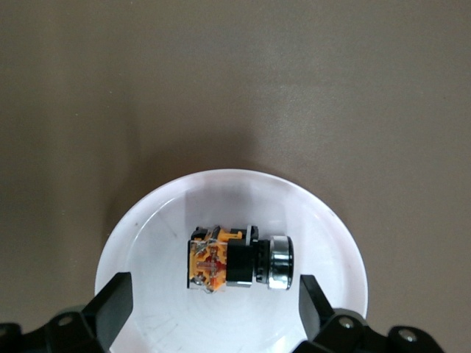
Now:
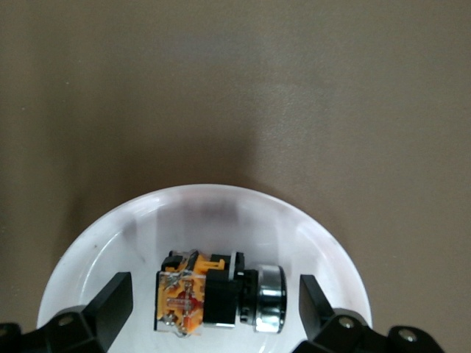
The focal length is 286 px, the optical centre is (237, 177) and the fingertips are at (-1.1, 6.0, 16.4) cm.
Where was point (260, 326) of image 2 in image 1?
[272, 284]
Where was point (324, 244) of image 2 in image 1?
[326, 218]
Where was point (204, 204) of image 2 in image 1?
[223, 186]
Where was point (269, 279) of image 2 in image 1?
[279, 246]
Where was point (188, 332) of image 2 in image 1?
[214, 289]
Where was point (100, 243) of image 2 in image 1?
[140, 221]
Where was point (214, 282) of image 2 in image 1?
[234, 247]
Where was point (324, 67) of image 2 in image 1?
[320, 68]
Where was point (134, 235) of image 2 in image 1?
[167, 214]
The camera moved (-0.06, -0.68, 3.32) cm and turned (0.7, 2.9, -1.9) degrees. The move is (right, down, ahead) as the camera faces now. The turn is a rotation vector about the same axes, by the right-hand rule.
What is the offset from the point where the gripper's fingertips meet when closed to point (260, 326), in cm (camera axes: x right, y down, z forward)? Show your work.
Match in image 1: (272, 284)
Lens distortion: small
Corrected for the turn = (272, 284) rotated by (-0.7, -2.9, 1.9) degrees = (254, 288)
Shift in y = 288 − 326 = -38 px
Pixels from centre = 288 − 177 = 111 px
Depth = (focal length × move down − pixels from centre × move ahead) ÷ shift = (286 × (-0.68) − 111 × 3.32) ÷ (-38) = (-194.48 − 368.52) ÷ (-38) = -563 ÷ (-38) = 14.8 cm
Right of the camera = (x − centre x) × depth ÷ focal length = (260 − 237) × 14.8 ÷ 286 = 1.2 cm
Down from the camera = (y − centre y) × depth ÷ focal length = (326 − 177) × 14.8 ÷ 286 = 7.7 cm
Offset = (right, down, depth) − fingertips = (1.2, 7.7, 14.8) − (-1.1, 6.0, 16.4) = (2.3, 1.7, -1.6) cm
Would closing now pinch that exact spot? maybe
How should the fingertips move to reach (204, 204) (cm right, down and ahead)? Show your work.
Match in image 1: (223, 186)
Lens distortion: small
Corrected for the turn = (223, 186) rotated by (-0.7, -2.9, 1.9) degrees = (208, 189)
Shift in y = 189 − 204 = -15 px
Pixels from centre = 189 − 177 = 12 px
Depth = (focal length × move down − pixels from centre × move ahead) ÷ shift = (286 × (-0.68) − 12 × 3.32) ÷ (-15) = (-194.48 − 39.84) ÷ (-15) = -234.32 ÷ (-15) = 15.6 cm
Right of the camera = (x − centre x) × depth ÷ focal length = (204 − 237) × 15.6 ÷ 286 = -1.8 cm
Down from the camera = (y − centre y) × depth ÷ focal length = (204 − 177) × 15.6 ÷ 286 = 1.5 cm
Offset = (right, down, depth) − fingertips = (-1.8, 1.5, 15.6) − (-1.1, 6.0, 16.4) = (-0.7, -4.5, -0.8) cm
Would closing now pinch that exact spot? no
